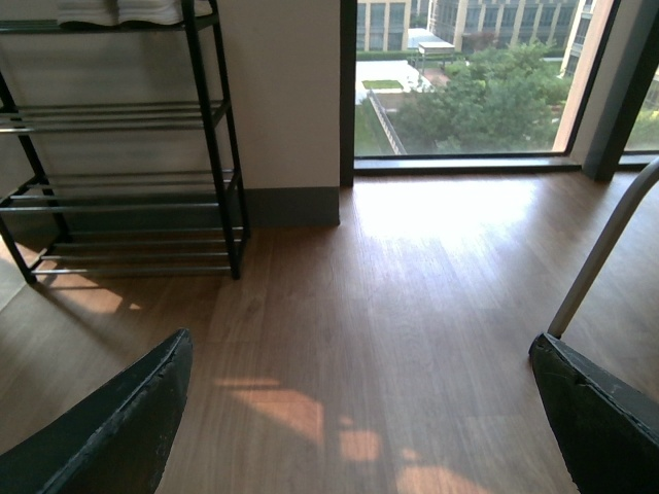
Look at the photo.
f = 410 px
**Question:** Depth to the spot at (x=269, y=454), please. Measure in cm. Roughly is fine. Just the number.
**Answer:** 60

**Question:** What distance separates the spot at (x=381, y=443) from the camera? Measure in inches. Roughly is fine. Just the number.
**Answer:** 24

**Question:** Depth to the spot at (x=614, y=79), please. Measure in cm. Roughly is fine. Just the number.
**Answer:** 131

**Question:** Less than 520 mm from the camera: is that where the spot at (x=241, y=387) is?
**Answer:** No.

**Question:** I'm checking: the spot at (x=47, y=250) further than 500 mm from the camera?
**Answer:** Yes.

